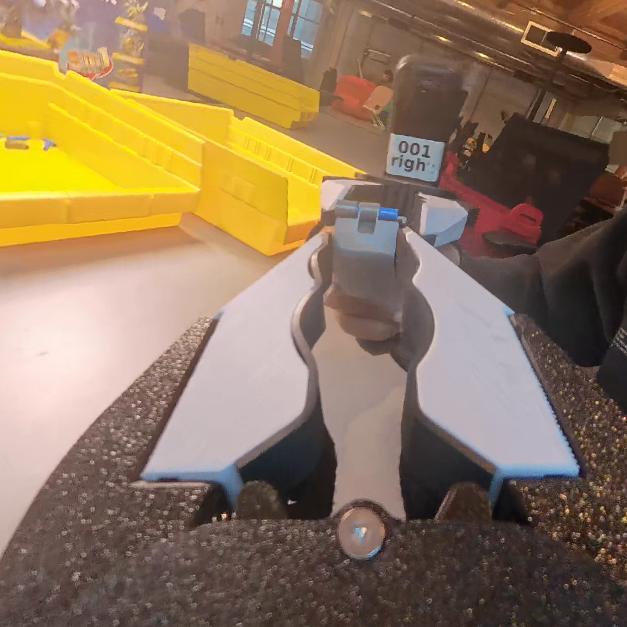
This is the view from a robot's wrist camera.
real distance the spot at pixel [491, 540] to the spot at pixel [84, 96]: 0.644 metres
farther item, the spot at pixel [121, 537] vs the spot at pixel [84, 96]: the spot at pixel [84, 96]
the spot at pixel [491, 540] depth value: 0.051 metres
